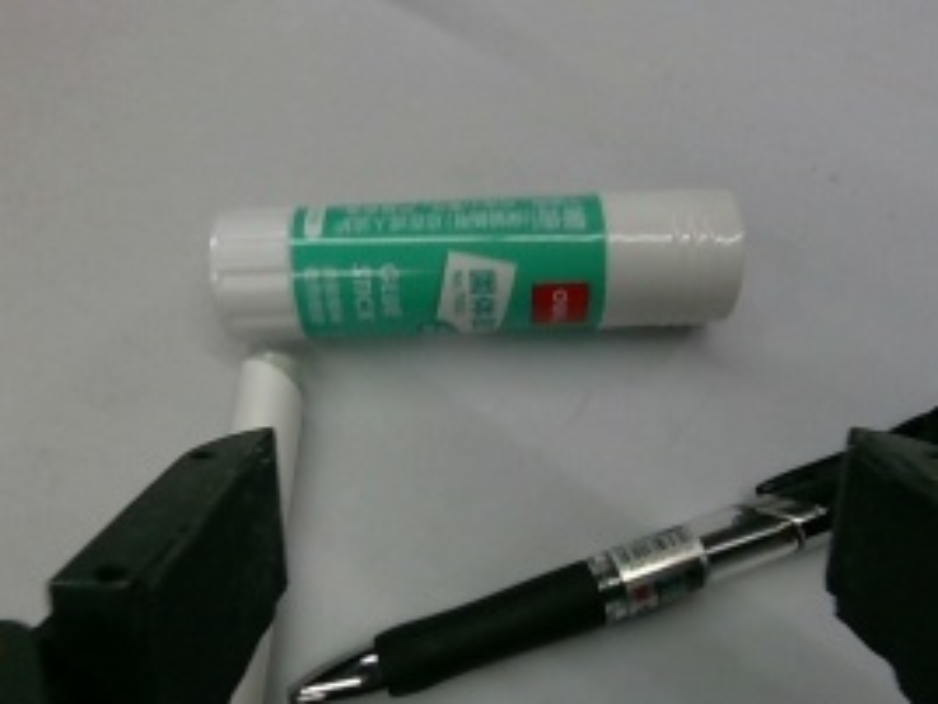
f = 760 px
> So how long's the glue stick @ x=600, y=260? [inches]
3.7 inches
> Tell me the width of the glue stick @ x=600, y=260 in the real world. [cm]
2.4 centimetres
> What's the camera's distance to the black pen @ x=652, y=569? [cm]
12.9 centimetres
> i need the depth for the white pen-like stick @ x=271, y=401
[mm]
140 millimetres
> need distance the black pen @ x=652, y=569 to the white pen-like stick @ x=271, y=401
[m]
0.075 metres
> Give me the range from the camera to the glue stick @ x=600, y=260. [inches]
5.4 inches
